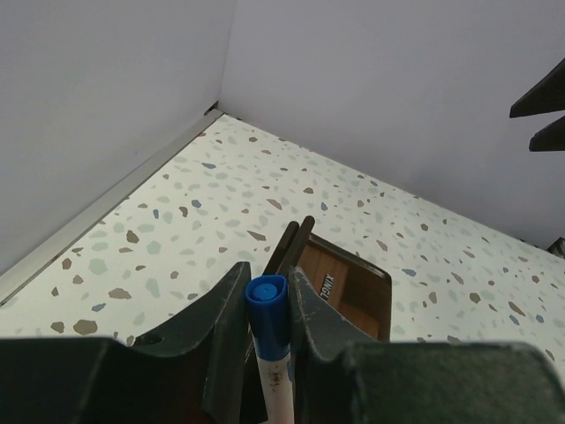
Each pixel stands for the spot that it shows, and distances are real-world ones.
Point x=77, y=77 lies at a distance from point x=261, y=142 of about 329 mm.
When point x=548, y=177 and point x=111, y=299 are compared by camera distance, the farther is point x=548, y=177.
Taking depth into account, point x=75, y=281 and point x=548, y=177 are 740 mm apart.
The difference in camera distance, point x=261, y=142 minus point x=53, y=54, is 326 mm.
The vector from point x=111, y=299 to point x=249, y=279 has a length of 249 mm.
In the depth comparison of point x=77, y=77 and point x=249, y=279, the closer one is point x=249, y=279.
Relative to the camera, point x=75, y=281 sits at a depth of 326 mm.
